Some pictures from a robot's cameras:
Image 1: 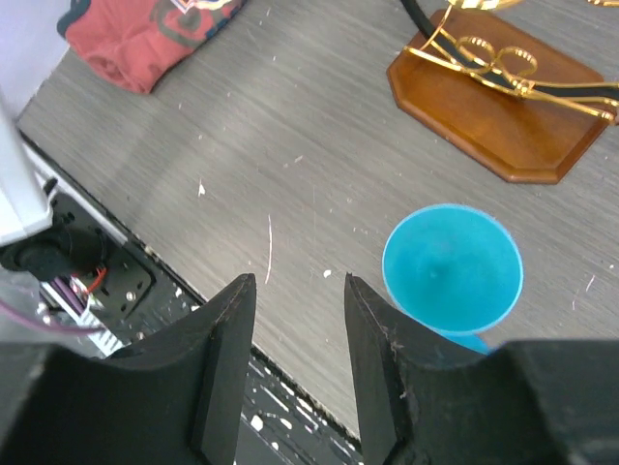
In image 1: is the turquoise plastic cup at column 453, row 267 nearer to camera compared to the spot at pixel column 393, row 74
Yes.
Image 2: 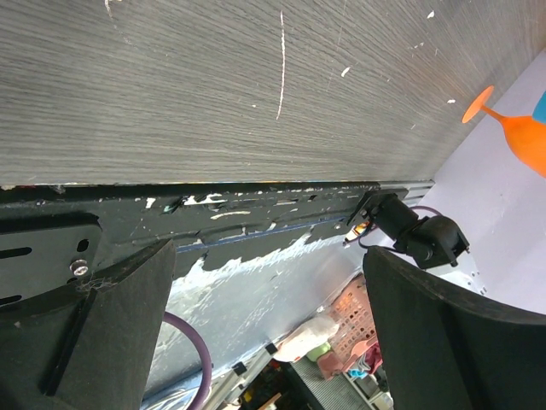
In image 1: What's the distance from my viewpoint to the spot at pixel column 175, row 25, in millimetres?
~479 mm.
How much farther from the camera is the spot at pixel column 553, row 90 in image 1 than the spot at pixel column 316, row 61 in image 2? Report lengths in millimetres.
105 mm.
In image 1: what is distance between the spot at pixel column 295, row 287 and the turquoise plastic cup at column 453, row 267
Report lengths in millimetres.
~174 mm.
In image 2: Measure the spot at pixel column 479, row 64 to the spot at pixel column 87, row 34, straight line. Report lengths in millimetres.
~510 mm.
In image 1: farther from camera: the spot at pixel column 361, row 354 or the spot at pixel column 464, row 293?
The spot at pixel column 464, row 293.
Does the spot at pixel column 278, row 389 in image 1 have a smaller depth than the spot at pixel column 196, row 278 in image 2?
No.
